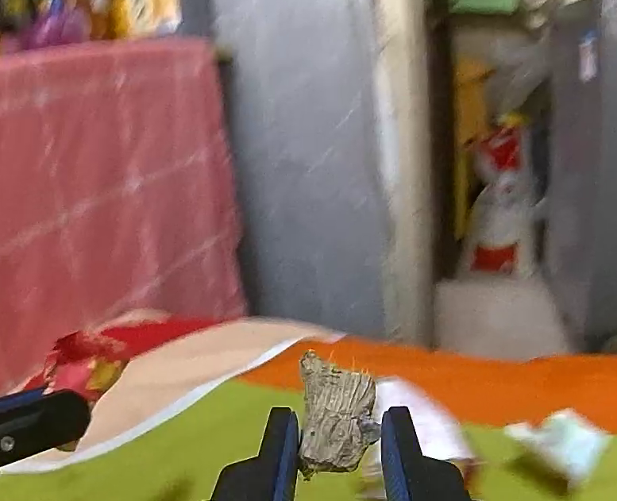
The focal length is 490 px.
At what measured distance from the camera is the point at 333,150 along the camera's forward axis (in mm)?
660

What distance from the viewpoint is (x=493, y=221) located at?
4.824 ft

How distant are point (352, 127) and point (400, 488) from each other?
59.5cm

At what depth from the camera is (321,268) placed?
0.731 meters

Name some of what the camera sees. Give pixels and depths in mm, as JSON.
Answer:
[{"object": "pale green wrapper", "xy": [560, 441], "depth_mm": 208}, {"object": "grey crumpled paper scrap", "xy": [335, 414], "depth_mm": 118}, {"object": "red wrapper", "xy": [83, 366], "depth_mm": 167}]

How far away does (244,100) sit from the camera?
2.195ft

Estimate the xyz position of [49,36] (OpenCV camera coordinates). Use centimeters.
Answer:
(-29.4, -24.8, 46.2)

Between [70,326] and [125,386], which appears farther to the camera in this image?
[70,326]

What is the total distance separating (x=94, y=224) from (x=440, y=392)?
330 mm

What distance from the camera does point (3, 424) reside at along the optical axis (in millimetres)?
127

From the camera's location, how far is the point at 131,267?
469 mm

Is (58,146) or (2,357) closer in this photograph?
(2,357)

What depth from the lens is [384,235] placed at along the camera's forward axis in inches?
26.85

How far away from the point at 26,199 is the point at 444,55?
4.143 feet

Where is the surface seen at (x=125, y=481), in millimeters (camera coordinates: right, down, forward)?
(-100, 121, 226)

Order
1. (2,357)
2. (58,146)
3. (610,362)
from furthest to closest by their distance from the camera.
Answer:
(58,146) → (2,357) → (610,362)

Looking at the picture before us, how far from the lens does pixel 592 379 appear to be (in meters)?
0.253

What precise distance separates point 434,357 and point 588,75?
2.895 ft
